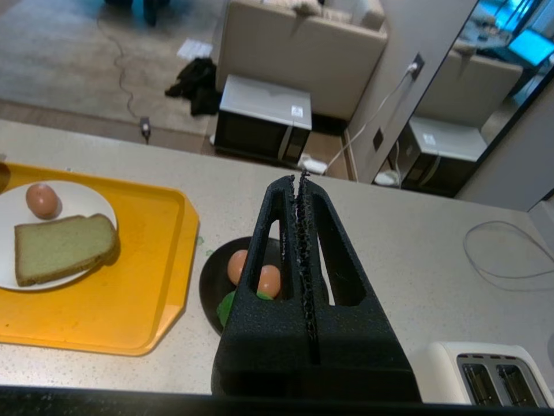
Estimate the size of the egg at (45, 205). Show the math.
Physical span ~ 5.7 cm
Edge pixels: (32, 185), (53, 217)
Span in pixels = sqrt((53 - 32)**2 + (217 - 185)**2) = 38 px
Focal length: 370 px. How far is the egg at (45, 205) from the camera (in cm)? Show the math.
Distance = focal length * physical span / span in pixels = 370 * 5.7 / 38 = 55.5 cm
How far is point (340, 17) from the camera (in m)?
1.967
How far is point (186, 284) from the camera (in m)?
0.534
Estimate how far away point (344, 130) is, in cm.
239.1
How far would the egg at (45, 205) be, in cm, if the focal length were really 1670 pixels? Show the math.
Distance = focal length * physical span / span in pixels = 1670 * 5.7 / 38 = 250.5 cm
